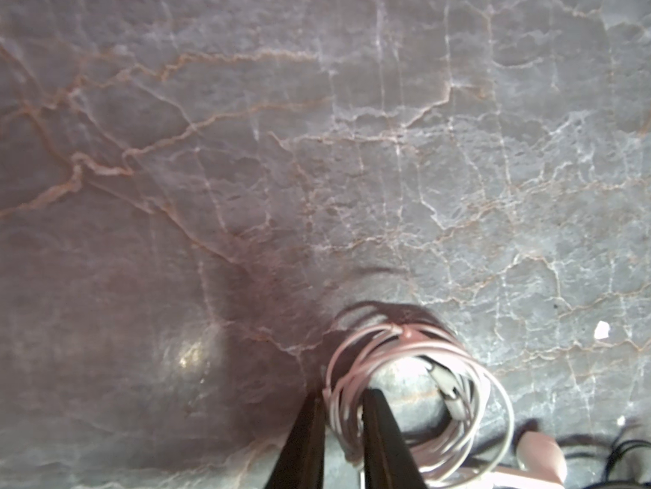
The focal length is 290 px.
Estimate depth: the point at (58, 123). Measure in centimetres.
I'd estimate 7.8 centimetres.

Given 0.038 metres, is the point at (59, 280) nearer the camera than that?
nope

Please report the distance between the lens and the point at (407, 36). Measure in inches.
3.3 inches or so.

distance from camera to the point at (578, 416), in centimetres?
Approximately 11.3 centimetres.

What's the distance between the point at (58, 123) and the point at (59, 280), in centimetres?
The distance is about 3.9 centimetres.

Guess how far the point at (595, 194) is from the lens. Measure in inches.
That's 3.9 inches.

